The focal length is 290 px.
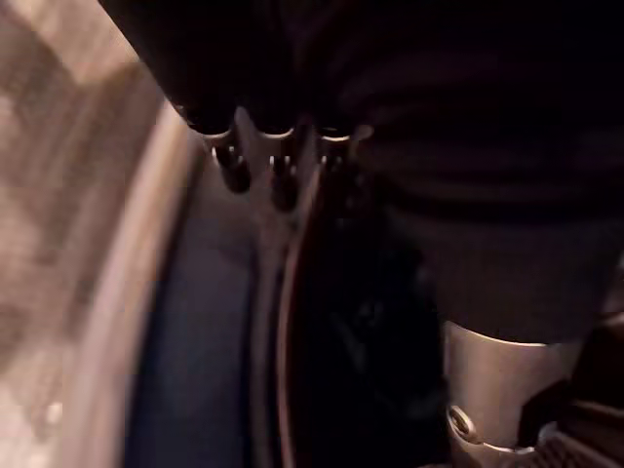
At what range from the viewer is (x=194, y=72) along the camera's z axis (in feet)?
0.213

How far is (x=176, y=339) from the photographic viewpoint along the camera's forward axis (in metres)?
0.089

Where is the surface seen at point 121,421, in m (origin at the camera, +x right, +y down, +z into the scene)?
(-0.053, 0.047, 0.079)

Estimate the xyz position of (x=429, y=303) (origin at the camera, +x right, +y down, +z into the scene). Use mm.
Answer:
(54, 29, 145)

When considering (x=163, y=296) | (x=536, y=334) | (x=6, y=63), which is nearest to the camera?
(x=536, y=334)

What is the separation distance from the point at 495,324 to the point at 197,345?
0.081 metres

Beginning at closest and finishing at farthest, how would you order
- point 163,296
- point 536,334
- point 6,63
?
point 536,334 < point 163,296 < point 6,63

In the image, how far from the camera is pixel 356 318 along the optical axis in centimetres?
12.9

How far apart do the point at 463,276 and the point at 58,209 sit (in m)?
0.423

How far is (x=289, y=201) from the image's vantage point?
0.335 ft

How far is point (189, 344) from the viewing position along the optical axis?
0.294 feet

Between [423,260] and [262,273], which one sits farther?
[262,273]

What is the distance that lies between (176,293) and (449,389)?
0.087m

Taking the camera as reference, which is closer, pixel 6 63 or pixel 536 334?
pixel 536 334

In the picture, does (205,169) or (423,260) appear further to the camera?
(205,169)

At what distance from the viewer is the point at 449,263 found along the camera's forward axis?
0.064 meters

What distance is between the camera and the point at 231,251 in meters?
0.102

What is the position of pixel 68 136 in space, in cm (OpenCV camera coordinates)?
(-28.3, -12.2, 33.4)

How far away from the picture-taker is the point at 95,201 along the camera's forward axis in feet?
1.152

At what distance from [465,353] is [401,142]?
0.179 ft

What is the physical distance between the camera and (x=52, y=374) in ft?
1.103

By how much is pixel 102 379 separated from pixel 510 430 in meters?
0.118

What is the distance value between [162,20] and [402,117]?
0.061 metres
